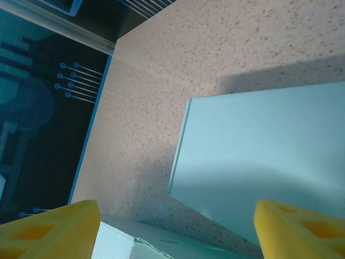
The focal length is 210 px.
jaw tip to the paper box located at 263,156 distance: 7.5 centimeters
